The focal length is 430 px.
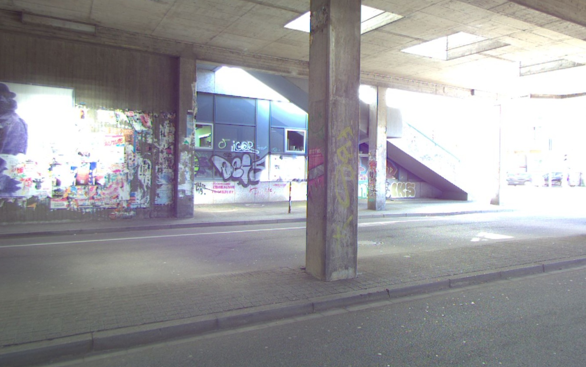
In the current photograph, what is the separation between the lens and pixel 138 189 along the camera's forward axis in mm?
12265

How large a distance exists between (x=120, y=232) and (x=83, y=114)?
3523mm

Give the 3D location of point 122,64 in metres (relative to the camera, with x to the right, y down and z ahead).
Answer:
(-4.57, -3.09, 11.91)

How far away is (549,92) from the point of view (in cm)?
1834

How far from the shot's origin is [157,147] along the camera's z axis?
1247cm

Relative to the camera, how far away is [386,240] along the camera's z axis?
8650 mm

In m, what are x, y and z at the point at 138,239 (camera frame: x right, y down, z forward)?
(-3.11, 1.07, 9.02)

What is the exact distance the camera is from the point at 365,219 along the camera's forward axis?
12.5 m

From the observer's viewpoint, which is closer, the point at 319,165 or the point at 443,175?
the point at 319,165

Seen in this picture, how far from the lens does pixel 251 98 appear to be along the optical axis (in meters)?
17.3

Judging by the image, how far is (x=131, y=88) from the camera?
12039mm

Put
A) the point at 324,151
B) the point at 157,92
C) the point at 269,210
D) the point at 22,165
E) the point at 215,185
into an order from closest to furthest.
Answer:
the point at 324,151 → the point at 22,165 → the point at 157,92 → the point at 269,210 → the point at 215,185

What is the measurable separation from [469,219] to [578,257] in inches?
232

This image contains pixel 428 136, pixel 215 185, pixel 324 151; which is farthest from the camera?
pixel 428 136

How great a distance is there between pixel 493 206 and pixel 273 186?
9166 mm

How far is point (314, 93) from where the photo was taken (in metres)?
5.32

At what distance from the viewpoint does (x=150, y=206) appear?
12.4 meters

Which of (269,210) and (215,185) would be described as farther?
(215,185)

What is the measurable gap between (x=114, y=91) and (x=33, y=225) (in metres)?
3.81

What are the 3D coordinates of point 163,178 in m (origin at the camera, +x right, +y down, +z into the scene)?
(-3.66, -0.15, 12.54)

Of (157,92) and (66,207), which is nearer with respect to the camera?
(66,207)

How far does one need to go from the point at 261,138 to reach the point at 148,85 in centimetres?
605

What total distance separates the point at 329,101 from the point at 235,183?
40.5ft
